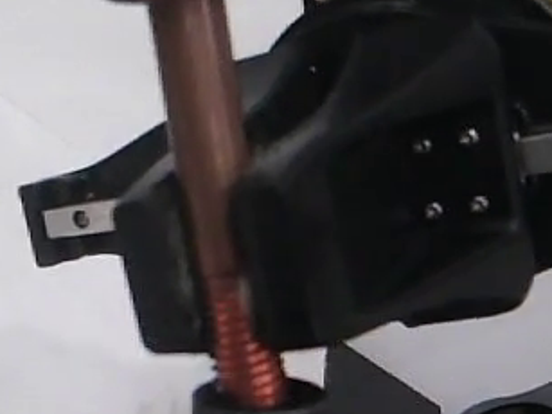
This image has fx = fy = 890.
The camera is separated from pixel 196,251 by 109 millimetres.
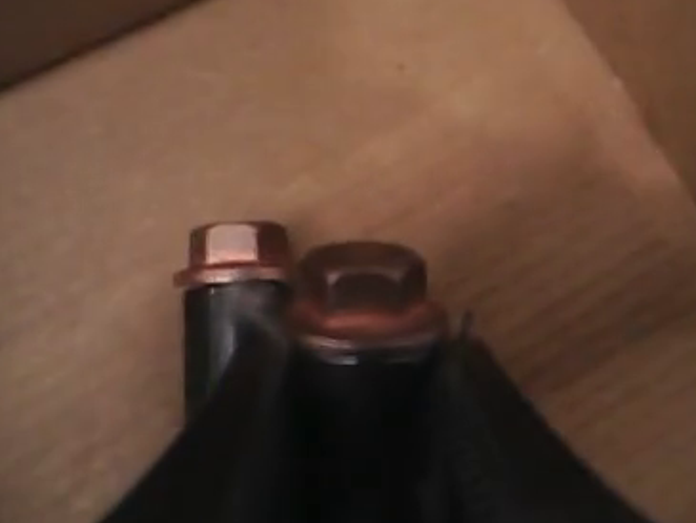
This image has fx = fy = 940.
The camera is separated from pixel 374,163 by 167 millimetres.
